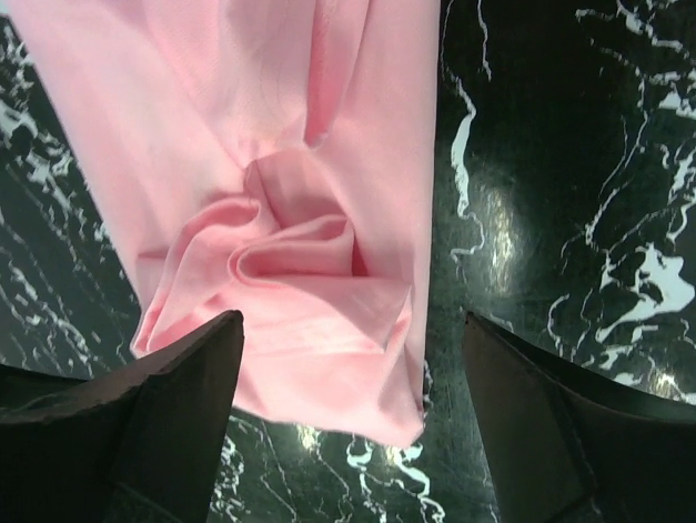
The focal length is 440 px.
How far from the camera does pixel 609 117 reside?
0.564ft

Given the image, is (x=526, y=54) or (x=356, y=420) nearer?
(x=526, y=54)

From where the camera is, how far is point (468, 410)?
277 mm

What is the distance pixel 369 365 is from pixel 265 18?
0.550ft

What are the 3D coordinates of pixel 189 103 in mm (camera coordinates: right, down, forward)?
(-77, -76, 211)

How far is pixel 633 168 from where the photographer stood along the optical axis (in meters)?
0.179

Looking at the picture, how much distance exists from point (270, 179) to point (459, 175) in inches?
3.59

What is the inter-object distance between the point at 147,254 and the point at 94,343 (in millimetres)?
137

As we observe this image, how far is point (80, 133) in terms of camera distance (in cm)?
24.5

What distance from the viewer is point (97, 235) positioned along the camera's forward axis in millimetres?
292

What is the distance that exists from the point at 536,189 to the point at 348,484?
28.8 centimetres

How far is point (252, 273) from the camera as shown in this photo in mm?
213

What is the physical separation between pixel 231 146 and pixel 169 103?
40mm

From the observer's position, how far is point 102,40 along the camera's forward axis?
21.0 centimetres

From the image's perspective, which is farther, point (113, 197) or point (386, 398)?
point (113, 197)

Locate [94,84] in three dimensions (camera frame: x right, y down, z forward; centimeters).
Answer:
(-13.1, -9.1, 22.6)

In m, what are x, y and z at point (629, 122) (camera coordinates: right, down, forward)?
(0.113, -0.055, 0.171)

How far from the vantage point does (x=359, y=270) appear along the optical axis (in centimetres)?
22.1

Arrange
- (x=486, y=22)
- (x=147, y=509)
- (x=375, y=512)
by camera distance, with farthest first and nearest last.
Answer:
(x=375, y=512) > (x=486, y=22) > (x=147, y=509)

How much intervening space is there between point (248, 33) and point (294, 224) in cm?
8.6

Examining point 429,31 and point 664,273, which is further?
point 664,273

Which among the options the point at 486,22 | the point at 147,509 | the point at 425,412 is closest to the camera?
the point at 147,509

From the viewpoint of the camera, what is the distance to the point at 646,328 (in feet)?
0.700
